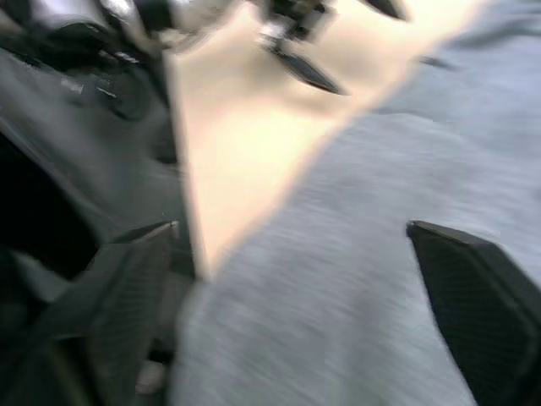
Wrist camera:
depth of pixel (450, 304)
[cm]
The camera is 8.0 cm from pixel (450, 304).
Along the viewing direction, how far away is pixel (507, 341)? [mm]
Looks like 62 mm.
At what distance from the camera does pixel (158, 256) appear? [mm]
About 88 mm from the camera.
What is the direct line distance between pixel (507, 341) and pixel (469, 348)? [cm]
My estimate is 1.3 cm.
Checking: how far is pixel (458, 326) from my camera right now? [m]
Estimated at 0.077 m.
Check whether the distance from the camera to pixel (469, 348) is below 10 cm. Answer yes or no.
Yes
